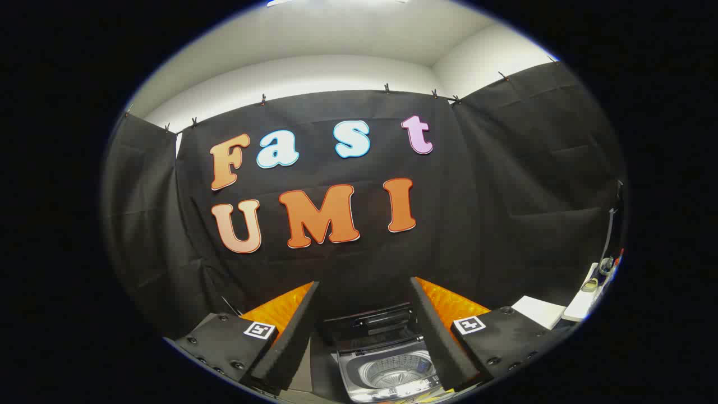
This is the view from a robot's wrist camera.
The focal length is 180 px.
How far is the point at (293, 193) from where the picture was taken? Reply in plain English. Along the camera's viewing axis, the point at (293, 193) is 921mm out.
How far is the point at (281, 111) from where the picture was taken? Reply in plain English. Along the camera's viewing axis, the point at (281, 111) is 920mm out.
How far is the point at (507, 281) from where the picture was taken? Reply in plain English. Along the camera's viewing axis, the point at (507, 281) is 873mm out.
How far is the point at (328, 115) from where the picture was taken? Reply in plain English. Along the camera's viewing axis, the point at (328, 115) is 968mm out.
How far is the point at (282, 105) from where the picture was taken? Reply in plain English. Along the camera's viewing axis, the point at (282, 105) is 920mm out.
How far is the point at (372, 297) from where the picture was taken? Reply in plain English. Along the camera's viewing axis, the point at (372, 297) is 978mm out.
